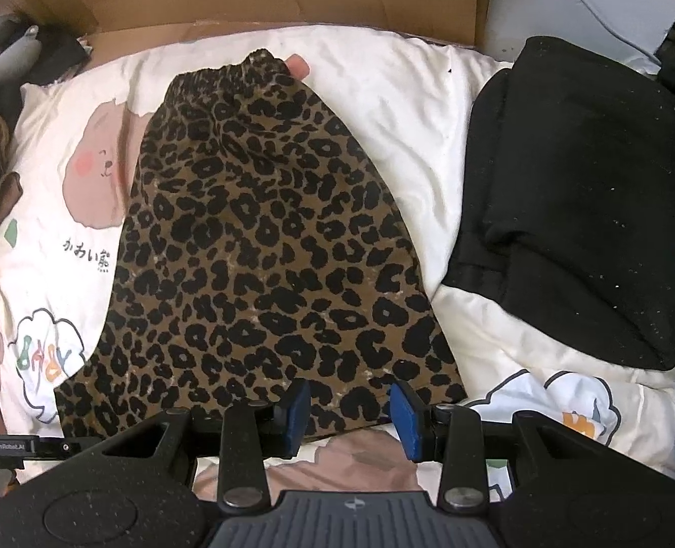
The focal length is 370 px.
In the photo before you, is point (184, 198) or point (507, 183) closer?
point (507, 183)

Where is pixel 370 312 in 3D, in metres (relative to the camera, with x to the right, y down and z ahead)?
(0.025, 0.030, 0.291)

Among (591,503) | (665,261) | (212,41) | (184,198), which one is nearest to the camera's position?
(591,503)

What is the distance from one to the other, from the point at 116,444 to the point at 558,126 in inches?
14.07

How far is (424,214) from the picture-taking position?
31.0 centimetres

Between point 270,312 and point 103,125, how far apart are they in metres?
0.388

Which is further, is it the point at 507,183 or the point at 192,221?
the point at 192,221

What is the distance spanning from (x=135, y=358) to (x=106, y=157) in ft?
0.899

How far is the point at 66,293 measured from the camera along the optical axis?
14.38 inches

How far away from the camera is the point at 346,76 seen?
1.184 feet

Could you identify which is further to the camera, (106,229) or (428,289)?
(106,229)

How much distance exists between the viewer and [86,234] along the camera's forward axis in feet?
1.251

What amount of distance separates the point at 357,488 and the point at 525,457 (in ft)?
0.764

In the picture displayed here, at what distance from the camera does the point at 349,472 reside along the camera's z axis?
0.859 ft

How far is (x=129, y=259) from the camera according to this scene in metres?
0.332

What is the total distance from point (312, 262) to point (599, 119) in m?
0.296

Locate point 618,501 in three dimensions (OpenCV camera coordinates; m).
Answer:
(0.048, 0.038, 0.042)

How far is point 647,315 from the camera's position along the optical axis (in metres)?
0.231

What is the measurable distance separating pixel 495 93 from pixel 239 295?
305mm

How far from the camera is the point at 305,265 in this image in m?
0.311

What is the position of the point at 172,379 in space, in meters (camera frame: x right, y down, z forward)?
(-0.144, 0.090, 0.296)

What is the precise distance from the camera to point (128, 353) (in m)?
0.309

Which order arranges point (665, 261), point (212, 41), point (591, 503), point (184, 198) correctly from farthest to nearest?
1. point (212, 41)
2. point (184, 198)
3. point (665, 261)
4. point (591, 503)
